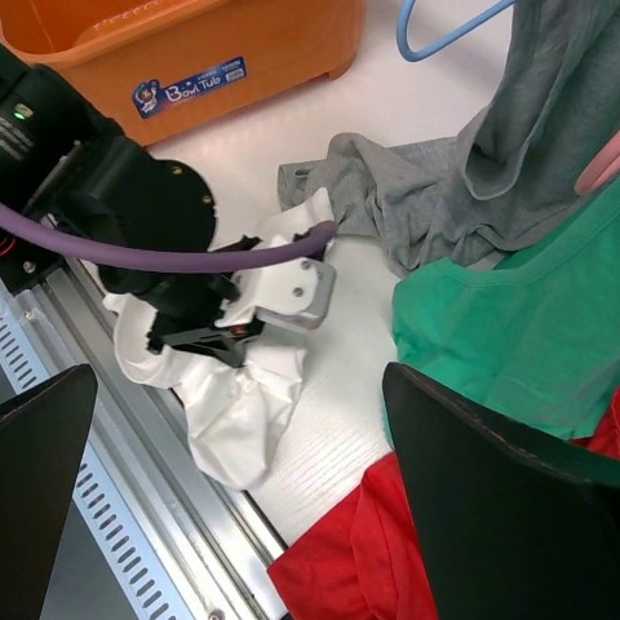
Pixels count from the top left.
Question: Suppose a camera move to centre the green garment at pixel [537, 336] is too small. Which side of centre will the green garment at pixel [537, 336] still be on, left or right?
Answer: Right

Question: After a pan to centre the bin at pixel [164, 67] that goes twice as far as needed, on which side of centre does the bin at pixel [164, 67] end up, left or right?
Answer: Right

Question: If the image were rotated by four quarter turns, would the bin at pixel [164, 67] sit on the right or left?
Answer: Left

